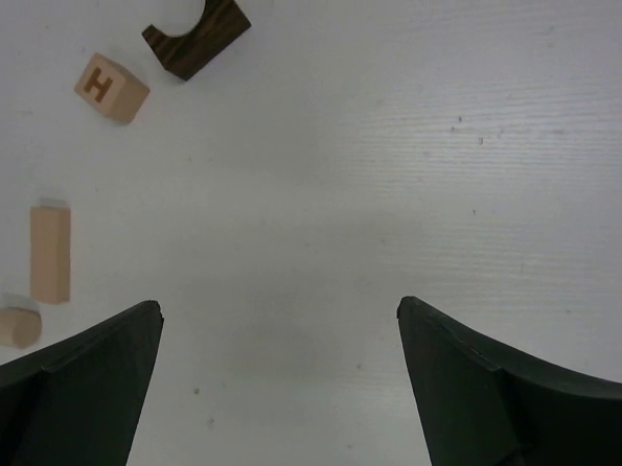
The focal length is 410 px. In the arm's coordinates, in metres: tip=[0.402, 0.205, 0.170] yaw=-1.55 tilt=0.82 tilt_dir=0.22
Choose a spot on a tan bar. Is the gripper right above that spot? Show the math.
Tan bar: at (49, 254)
Going straight down, the gripper lands at: (329, 265)
Error right in the image: about -0.214 m
Error up in the image: about 0.008 m
Image right, in the arm's axes = (cos(yaw), sin(yaw)) = (cos(-1.55), sin(-1.55)) = (0.021, -1.000)
Image up, in the arm's axes = (-sin(yaw), cos(yaw)) = (1.000, 0.021)
Move = error right * image right + error up * image up = -0.214 * (0.021, -1.000) + 0.008 * (1.000, 0.021) = (0.004, 0.214) m
Target = tip + move = (0.402, 0.205) + (0.004, 0.214) = (0.406, 0.419) m
Distance to move = sqrt(0.004^2 + 0.214^2) = 0.214 m
Lined up (within 0.02 m)? 0.214 >= 0.02, so no
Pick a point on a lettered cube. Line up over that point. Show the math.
Lettered cube: at (112, 89)
Going straight down, the gripper lands at: (329, 265)
Error right in the image: about -0.138 m
Error up in the image: about 0.120 m
Image right, in the arm's axes = (cos(yaw), sin(yaw)) = (cos(-1.55), sin(-1.55)) = (0.021, -1.000)
Image up, in the arm's axes = (-sin(yaw), cos(yaw)) = (1.000, 0.021)
Move = error right * image right + error up * image up = -0.138 * (0.021, -1.000) + 0.120 * (1.000, 0.021) = (0.117, 0.141) m
Target = tip + move = (0.402, 0.205) + (0.117, 0.141) = (0.519, 0.346) m
Distance to move = sqrt(0.117^2 + 0.141^2) = 0.183 m
Already lined up (within 0.02 m)? 0.183 >= 0.02, so no
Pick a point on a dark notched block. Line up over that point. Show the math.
Dark notched block: at (194, 37)
Going straight down, the gripper lands at: (329, 265)
Error right in the image: about -0.077 m
Error up in the image: about 0.146 m
Image right, in the arm's axes = (cos(yaw), sin(yaw)) = (cos(-1.55), sin(-1.55)) = (0.021, -1.000)
Image up, in the arm's axes = (-sin(yaw), cos(yaw)) = (1.000, 0.021)
Move = error right * image right + error up * image up = -0.077 * (0.021, -1.000) + 0.146 * (1.000, 0.021) = (0.144, 0.080) m
Target = tip + move = (0.402, 0.205) + (0.144, 0.080) = (0.546, 0.285) m
Distance to move = sqrt(0.144^2 + 0.080^2) = 0.165 m
Already lined up (within 0.02 m)? 0.165 >= 0.02, so no
